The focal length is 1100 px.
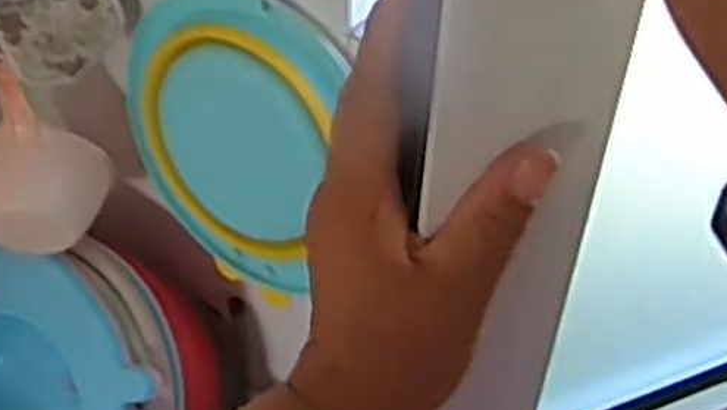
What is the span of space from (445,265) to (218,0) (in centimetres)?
70.0

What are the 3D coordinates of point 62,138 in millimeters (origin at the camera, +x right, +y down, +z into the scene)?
(-310, -68, 1146)

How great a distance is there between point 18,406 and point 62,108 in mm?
352

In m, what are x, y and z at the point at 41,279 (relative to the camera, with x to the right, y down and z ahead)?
(-0.344, 0.080, 1.184)

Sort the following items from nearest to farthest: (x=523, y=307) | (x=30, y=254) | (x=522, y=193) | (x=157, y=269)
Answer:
(x=522, y=193), (x=523, y=307), (x=30, y=254), (x=157, y=269)

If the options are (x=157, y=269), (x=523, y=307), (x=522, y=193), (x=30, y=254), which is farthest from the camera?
(x=157, y=269)

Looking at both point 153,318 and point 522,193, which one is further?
point 153,318

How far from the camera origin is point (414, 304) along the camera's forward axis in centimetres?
35.9

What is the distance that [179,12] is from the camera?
103.4 centimetres

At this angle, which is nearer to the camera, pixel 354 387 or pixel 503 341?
pixel 354 387

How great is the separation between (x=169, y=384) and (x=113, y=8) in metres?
0.391

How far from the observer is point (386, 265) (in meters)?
0.362

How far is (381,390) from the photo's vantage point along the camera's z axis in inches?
14.46

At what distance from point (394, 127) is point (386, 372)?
0.081 metres

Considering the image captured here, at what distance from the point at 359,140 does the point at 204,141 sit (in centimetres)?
70.5

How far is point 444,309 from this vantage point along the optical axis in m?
0.359

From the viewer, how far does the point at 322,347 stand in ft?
1.249

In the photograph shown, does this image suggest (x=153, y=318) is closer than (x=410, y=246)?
No

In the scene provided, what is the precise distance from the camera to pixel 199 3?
40.30 inches

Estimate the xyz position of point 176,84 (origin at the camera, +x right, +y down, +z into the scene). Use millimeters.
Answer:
(-177, -114, 1055)

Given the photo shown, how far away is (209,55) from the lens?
1.028m

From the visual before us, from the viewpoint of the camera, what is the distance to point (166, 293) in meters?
1.289

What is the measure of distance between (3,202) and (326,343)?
84.8 centimetres
